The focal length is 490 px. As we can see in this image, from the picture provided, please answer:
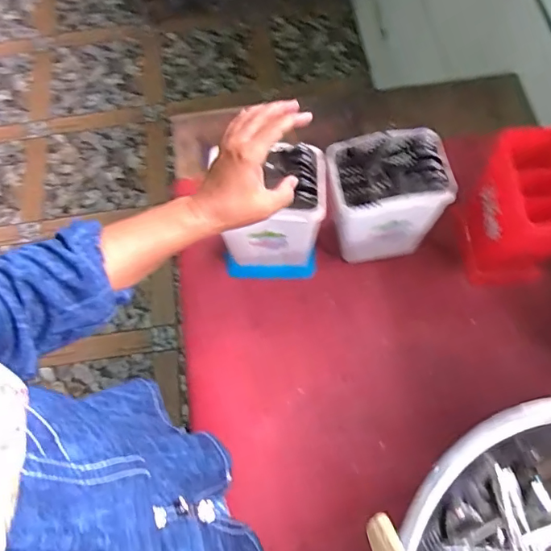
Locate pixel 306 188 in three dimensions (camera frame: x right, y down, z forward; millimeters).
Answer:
(32, -90, 507)

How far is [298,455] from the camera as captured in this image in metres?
0.579

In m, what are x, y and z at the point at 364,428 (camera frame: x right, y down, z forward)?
(0.106, 0.183, 0.586)

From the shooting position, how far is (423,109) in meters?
0.767

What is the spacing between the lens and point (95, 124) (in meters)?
1.600

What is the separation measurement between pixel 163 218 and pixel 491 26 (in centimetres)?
134.2

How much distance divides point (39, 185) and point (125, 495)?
150.6 centimetres

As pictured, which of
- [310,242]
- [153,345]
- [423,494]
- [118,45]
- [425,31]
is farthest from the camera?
[118,45]

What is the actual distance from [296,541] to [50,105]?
161.0 centimetres

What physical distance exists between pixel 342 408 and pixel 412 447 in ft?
0.296

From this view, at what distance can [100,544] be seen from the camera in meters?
0.223

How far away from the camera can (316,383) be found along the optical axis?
23.97 inches

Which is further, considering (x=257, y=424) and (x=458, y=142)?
(x=458, y=142)

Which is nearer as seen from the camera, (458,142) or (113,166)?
(458,142)

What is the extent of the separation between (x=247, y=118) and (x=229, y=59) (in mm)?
1407

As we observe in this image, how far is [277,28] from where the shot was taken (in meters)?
1.725

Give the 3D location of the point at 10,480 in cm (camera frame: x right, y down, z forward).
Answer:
(-9.8, 7.6, 18.1)

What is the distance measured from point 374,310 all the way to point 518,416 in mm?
232

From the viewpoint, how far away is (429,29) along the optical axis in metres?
1.461

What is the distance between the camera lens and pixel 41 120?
161.9 centimetres

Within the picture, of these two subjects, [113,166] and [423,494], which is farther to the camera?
[113,166]

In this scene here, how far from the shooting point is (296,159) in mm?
513

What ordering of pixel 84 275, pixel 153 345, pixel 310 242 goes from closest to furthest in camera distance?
1. pixel 84 275
2. pixel 310 242
3. pixel 153 345
